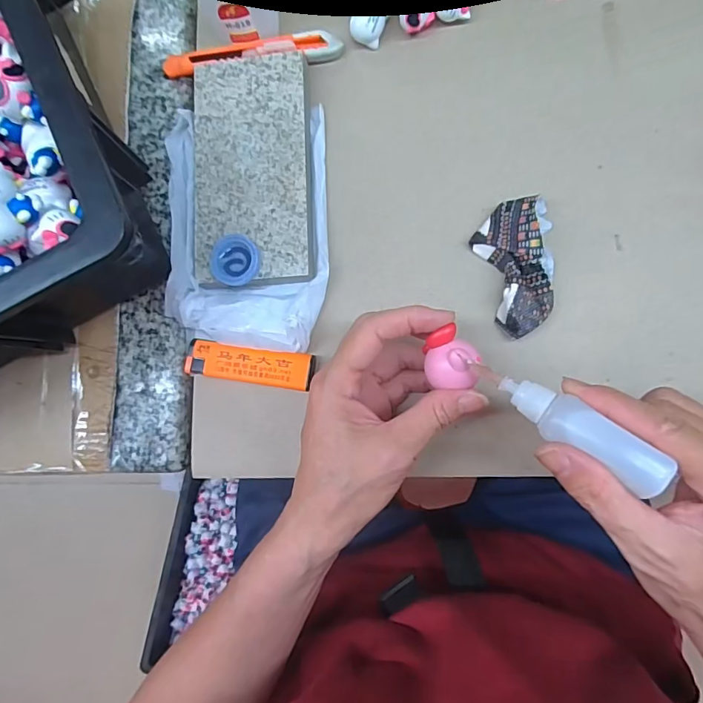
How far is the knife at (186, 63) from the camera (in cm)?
32.3
